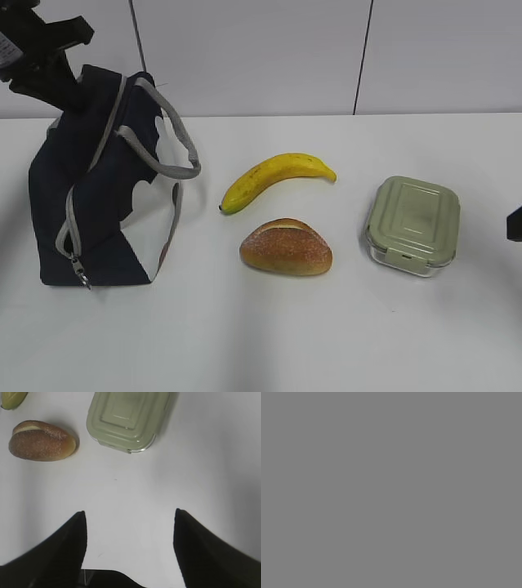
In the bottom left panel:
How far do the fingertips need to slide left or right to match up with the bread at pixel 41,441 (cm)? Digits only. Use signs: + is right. -12.7
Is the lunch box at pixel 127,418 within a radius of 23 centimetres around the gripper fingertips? Yes.
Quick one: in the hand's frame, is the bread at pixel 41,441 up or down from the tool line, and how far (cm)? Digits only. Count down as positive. -0.5
